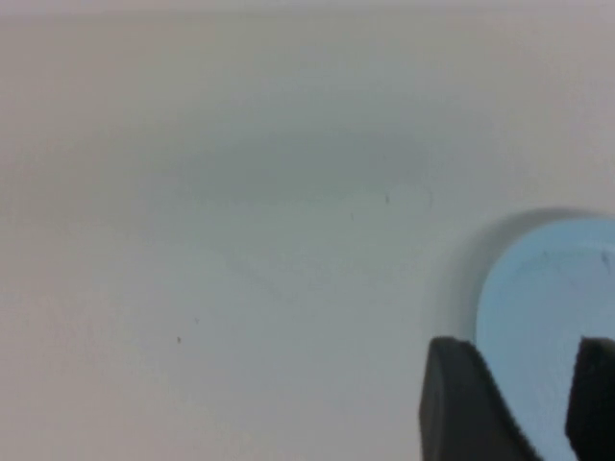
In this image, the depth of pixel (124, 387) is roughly 33.2cm.
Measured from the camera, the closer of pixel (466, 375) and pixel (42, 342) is pixel (466, 375).
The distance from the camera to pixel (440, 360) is 10.3cm.
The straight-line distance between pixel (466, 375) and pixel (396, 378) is 26.6cm.
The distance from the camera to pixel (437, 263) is 39.3cm.
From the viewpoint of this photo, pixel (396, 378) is 35.2cm away.
